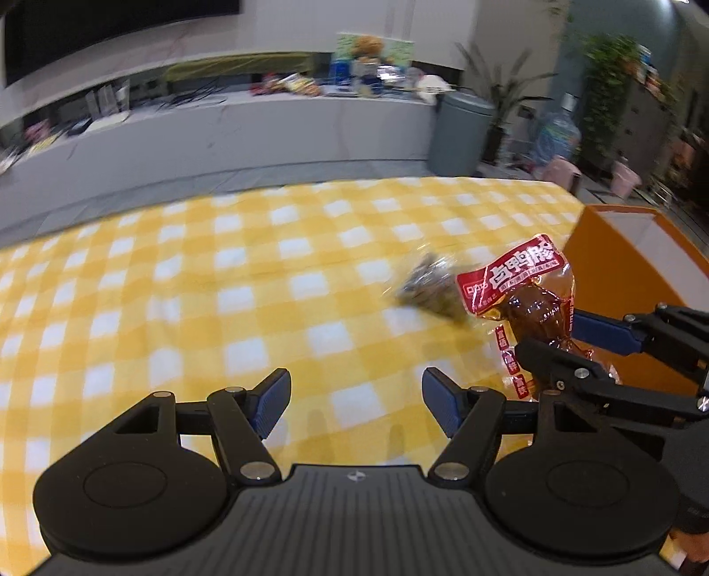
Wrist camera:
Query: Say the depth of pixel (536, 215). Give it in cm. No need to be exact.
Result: about 45 centimetres
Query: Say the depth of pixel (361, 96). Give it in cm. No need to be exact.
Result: about 125 centimetres
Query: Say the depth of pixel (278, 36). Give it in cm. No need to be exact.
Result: about 112 centimetres
